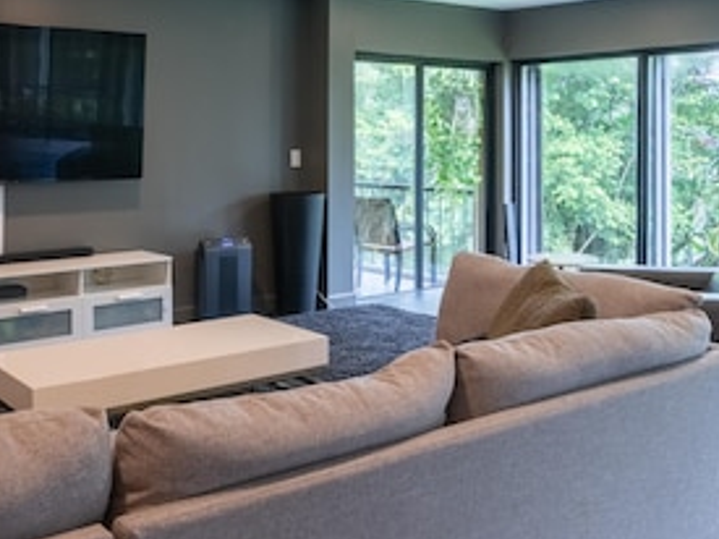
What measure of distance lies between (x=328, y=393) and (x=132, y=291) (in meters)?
3.72

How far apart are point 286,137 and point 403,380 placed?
15.4 feet

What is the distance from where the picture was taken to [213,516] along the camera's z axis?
5.48 feet

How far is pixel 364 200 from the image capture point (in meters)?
7.03

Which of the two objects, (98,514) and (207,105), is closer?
(98,514)

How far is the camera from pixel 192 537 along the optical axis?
64.8 inches

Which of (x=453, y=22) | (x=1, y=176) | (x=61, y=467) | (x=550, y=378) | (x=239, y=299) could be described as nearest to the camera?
(x=61, y=467)

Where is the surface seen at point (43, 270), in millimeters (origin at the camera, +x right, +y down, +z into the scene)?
(-1808, -4, 5081)

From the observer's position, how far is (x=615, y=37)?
22.4 ft

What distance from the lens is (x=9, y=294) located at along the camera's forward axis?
5082 millimetres

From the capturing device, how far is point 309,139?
6590mm

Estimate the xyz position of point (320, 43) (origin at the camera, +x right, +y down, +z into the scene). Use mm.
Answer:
(-291, -1672, 6396)

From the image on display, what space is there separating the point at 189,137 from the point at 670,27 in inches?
142

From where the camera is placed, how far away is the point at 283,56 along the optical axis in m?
6.44

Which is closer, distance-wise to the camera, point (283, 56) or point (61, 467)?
point (61, 467)

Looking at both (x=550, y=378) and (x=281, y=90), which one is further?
(x=281, y=90)

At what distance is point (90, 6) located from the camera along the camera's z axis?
5.47 meters

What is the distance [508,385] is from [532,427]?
0.11m

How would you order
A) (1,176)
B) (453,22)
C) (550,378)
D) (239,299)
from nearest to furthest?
1. (550,378)
2. (1,176)
3. (239,299)
4. (453,22)

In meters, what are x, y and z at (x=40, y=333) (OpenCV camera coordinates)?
(-1.83, 0.35, 5.15)

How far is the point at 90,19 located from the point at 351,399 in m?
4.35

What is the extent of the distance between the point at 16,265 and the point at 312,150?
2339 mm

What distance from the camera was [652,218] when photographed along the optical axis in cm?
694
